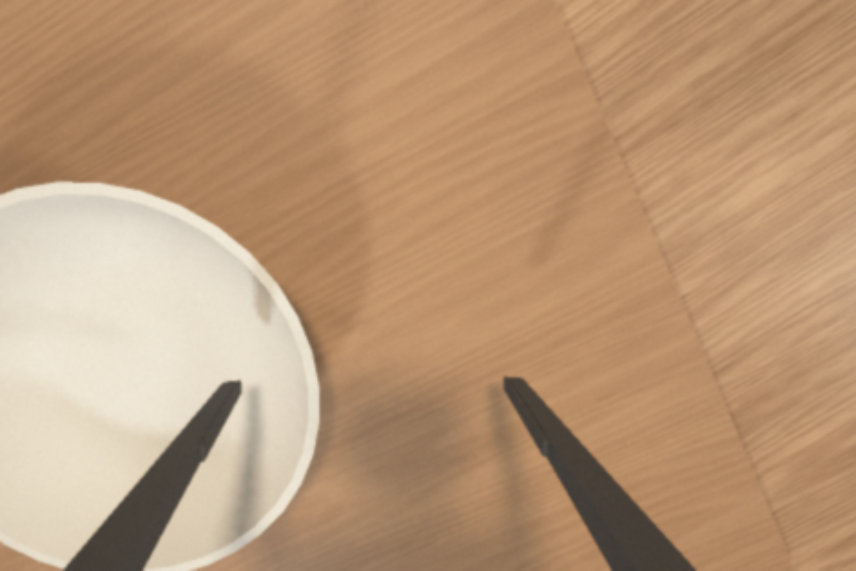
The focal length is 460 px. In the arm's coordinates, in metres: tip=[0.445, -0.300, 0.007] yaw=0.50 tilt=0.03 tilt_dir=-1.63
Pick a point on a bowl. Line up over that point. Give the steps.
Bowl: at (97, 370)
Going straight down, the gripper lands at: (373, 349)
Gap right in the picture ≈ -0.092 m
Gap up in the picture ≈ -0.006 m
Picture right, in the arm's axes = (cos(yaw), sin(yaw)) = (cos(0.50), sin(0.50)) = (0.878, 0.479)
Picture up, in the arm's axes = (-sin(yaw), cos(yaw)) = (-0.479, 0.878)
Move = gap right × picture right + gap up × picture up = -0.092 × (0.878, 0.479) + (-0.006) × (-0.479, 0.878) = (-0.078, -0.049) m
Target = tip + move = (0.445, -0.300) + (-0.078, -0.049) = (0.367, -0.349) m
Length of the move = √((-0.078)² + (-0.049)²) = 0.092 m
Lined up to begin with (within 0.02 m)? 0.092 ≥ 0.02, so no
